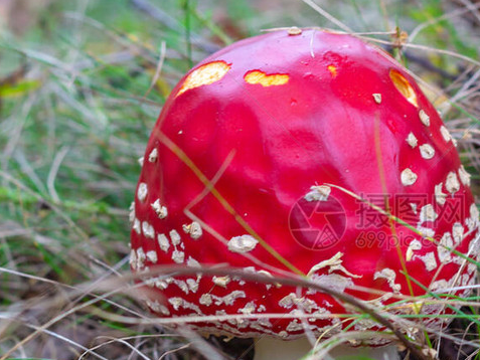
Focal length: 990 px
The z-distance from the camera to the fly agaric mushroom seen at (x=303, y=200) is 0.240m.
Relative to the camera, the spot at pixel (x=359, y=195) sits at a depth of 0.241m.
From the look of it, the spot at pixel (x=108, y=249) is 0.315m from the camera.
The distance between the lens and the spot at pixel (x=356, y=152) is 0.242m.
Seen from the camera, the spot at pixel (x=419, y=137) lies at a depth of 0.252m.
As the crow flies, the spot at pixel (x=356, y=152) to the fly agaric mushroom seen at (x=303, y=200) is 0.018m.
The spot at pixel (x=108, y=249) lies at a distance from the spot at pixel (x=359, y=195) of about 0.111m.
